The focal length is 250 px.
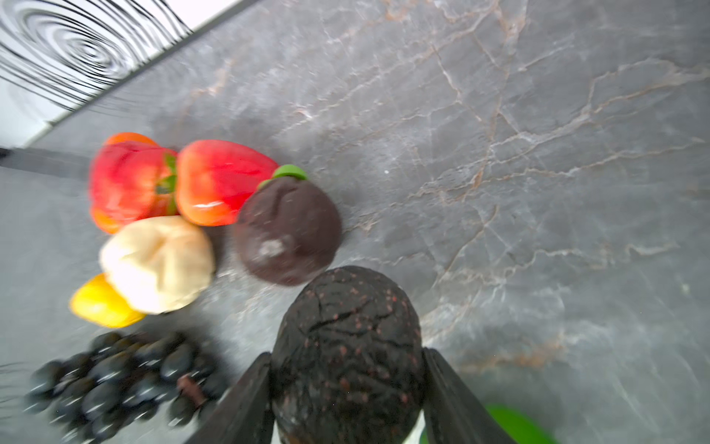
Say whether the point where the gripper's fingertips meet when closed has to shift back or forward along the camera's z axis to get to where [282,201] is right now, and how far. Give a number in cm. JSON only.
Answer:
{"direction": "forward", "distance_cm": 3.4}

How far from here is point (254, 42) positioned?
0.223m

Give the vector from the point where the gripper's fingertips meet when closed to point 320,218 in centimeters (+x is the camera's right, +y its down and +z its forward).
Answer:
(-1.5, -5.2, 3.8)

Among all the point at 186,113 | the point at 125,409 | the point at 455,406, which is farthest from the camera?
the point at 186,113

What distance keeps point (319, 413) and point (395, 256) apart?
9.8 centimetres

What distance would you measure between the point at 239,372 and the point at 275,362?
151mm

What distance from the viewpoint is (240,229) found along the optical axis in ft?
0.440

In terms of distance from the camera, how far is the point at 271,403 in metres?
0.084

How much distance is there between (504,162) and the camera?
0.445 ft

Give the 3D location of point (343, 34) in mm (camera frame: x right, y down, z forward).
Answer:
(-3, -130, 185)

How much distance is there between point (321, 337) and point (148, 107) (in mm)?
341

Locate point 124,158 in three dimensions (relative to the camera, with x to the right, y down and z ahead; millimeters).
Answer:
(-168, -44, 186)

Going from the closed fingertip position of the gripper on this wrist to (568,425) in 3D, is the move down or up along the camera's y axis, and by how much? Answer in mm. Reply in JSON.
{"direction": "down", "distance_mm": 38}

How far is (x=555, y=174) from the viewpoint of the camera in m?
0.126

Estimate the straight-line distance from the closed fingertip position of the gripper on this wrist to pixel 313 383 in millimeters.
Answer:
26

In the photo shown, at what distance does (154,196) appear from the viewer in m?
0.191

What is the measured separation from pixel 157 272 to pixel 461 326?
0.194m

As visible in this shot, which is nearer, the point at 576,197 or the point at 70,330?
the point at 576,197

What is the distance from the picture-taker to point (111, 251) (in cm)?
16.4

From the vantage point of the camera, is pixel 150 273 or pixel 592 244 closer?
pixel 592 244

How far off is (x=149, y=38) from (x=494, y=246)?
1.417 ft

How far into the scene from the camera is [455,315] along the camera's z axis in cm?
13.9

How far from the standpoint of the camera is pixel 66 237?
1.122ft

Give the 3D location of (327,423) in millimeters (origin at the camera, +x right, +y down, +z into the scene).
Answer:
(-5, 52, 69)

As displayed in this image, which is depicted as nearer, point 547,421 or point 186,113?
point 547,421

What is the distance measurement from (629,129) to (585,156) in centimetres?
1.9

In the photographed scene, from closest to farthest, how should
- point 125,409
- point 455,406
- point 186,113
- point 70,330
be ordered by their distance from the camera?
point 455,406
point 125,409
point 186,113
point 70,330
